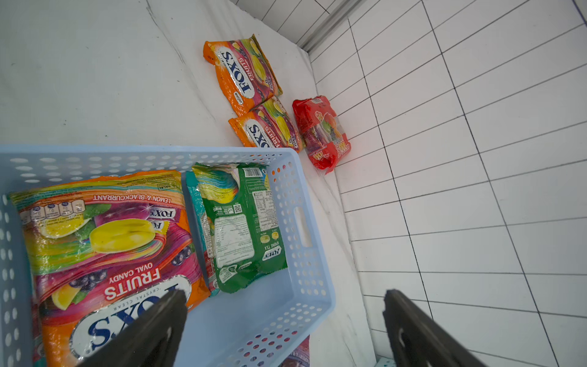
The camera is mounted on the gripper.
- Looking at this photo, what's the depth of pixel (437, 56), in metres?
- Approx. 0.457 m.
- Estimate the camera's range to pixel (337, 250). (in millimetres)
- Approx. 500 mm.
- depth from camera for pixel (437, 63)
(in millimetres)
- Approx. 458 mm.
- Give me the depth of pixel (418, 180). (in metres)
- Approx. 0.478 m.
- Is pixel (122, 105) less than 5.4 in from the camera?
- No.
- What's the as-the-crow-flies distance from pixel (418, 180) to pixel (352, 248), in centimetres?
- Approx. 24.2 cm.
